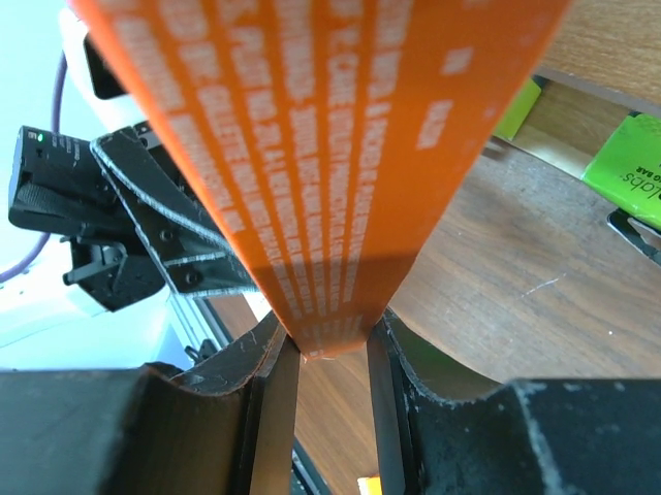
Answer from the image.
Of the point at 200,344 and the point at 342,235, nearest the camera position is the point at 342,235.
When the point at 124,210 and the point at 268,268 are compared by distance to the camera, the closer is the point at 268,268.
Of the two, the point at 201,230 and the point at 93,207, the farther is the point at 93,207.
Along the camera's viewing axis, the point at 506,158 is 14.3 in out.
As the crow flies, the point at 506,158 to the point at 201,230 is 11.0 in.
